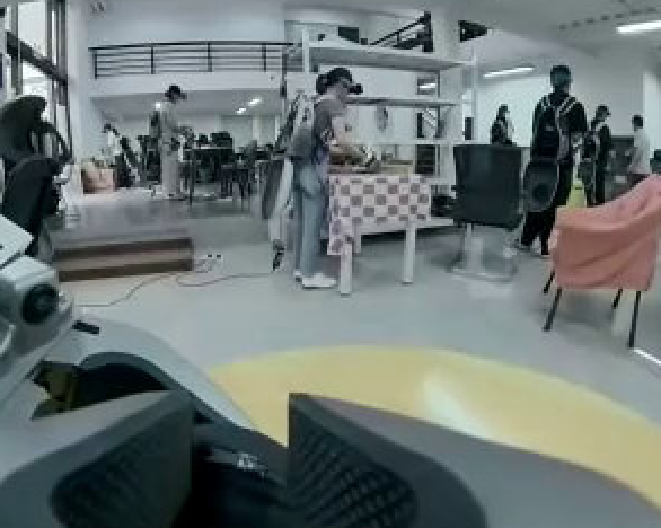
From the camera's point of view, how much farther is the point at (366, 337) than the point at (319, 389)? 134.3 cm
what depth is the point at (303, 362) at 36.4 cm
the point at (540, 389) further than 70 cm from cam no
